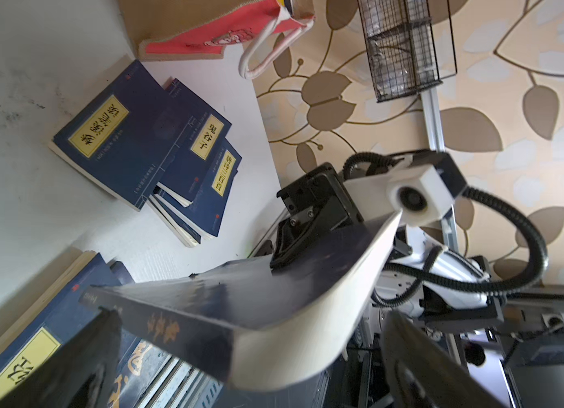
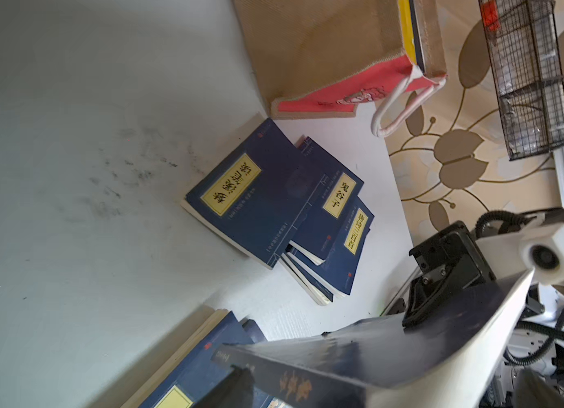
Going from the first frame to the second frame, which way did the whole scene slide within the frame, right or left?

Right.

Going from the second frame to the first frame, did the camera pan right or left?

Right.

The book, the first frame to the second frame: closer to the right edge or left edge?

Right edge.

